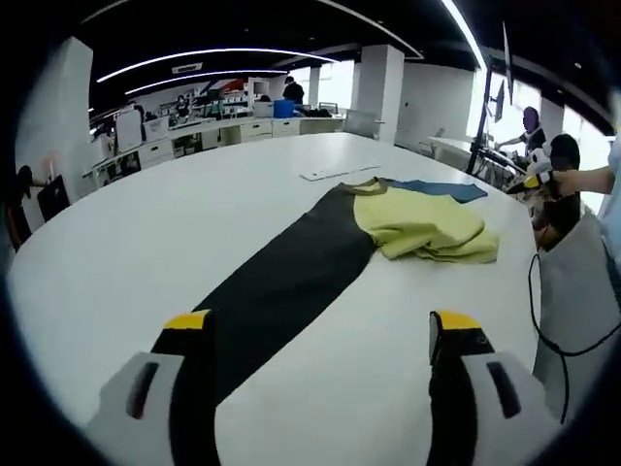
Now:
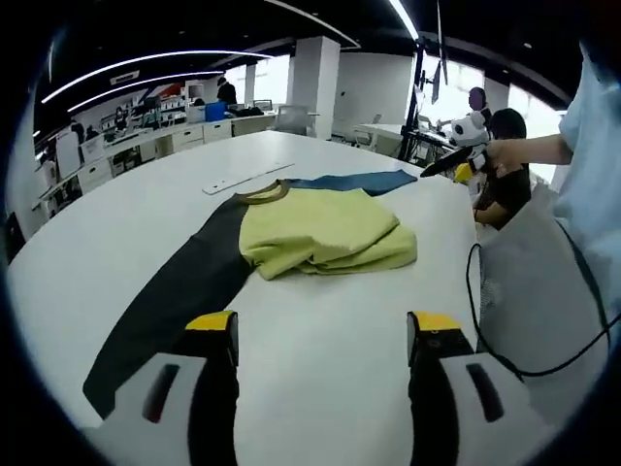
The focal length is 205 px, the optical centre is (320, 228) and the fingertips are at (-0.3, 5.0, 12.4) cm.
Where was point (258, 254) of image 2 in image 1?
[384, 235]
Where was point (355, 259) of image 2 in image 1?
[458, 250]
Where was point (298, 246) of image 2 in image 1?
[418, 232]
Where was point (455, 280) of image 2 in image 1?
[522, 281]
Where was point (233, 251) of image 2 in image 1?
[356, 231]
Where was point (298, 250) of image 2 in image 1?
[418, 236]
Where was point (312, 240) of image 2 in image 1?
[435, 227]
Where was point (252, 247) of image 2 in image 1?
[375, 228]
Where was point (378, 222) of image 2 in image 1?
[472, 223]
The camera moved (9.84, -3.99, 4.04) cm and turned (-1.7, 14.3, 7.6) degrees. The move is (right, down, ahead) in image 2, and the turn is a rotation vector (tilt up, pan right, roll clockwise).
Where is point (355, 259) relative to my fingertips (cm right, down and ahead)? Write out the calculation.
Same point in image 1: (458, 250)
Lens distortion: too large to triangulate
Depth ≈ 27.1 cm
Right of the camera ≈ 4.8 cm
Down from the camera ≈ 4.3 cm
From the fingertips = (right, down, depth) - fingertips = (4.8, 4.3, 27.1) - (-0.3, 5.0, 12.4) = (5.1, -0.7, 14.7) cm
Would the fingertips close on that exact spot? no
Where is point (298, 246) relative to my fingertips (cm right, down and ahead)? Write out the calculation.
Same point in image 1: (418, 232)
Lens distortion: too large to triangulate
Depth ≈ 25.5 cm
Right of the camera = (x - centre x) · depth / focal length = (298 - 320) · 25.5 / 205 = -2.7 cm
Down from the camera = (y - centre y) · depth / focal length = (246 - 228) · 25.5 / 205 = 2.2 cm
From the fingertips = (right, down, depth) - fingertips = (-2.7, 2.2, 25.5) - (-0.3, 5.0, 12.4) = (-2.4, -2.8, 13.1) cm
Would the fingertips close on that exact spot? no
